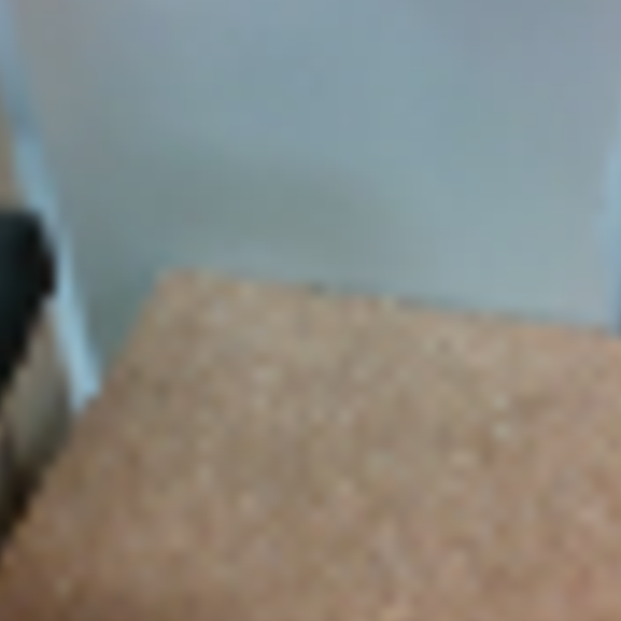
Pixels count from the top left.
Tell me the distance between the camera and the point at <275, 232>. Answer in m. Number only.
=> 0.480
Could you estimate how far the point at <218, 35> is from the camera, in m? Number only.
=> 0.442
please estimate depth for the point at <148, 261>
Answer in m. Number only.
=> 0.502
